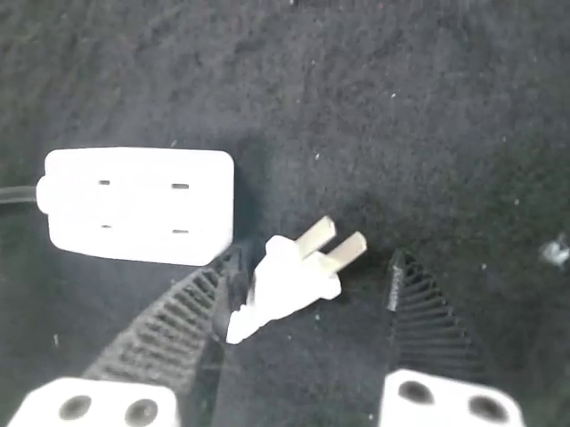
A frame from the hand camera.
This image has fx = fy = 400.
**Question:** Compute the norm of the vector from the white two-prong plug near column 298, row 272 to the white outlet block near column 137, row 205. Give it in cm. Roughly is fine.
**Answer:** 5

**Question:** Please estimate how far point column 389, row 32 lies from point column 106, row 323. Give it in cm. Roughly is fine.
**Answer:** 12

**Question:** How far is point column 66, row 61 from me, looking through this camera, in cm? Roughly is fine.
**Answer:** 12

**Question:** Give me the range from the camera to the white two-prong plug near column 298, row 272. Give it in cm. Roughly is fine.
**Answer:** 12

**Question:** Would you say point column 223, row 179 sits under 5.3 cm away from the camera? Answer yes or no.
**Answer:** no

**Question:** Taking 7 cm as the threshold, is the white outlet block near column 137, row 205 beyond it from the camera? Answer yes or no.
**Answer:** yes

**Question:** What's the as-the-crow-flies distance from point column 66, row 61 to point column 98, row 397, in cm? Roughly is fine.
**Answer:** 9

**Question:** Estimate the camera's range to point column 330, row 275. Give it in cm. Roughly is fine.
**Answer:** 11

